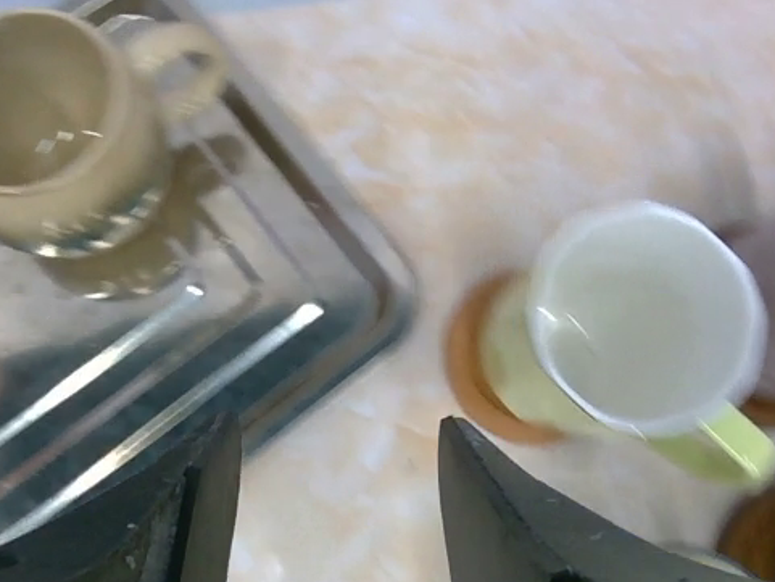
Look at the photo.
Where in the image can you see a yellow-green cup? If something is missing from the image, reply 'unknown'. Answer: (646, 321)
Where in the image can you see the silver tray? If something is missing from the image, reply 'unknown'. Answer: (123, 361)
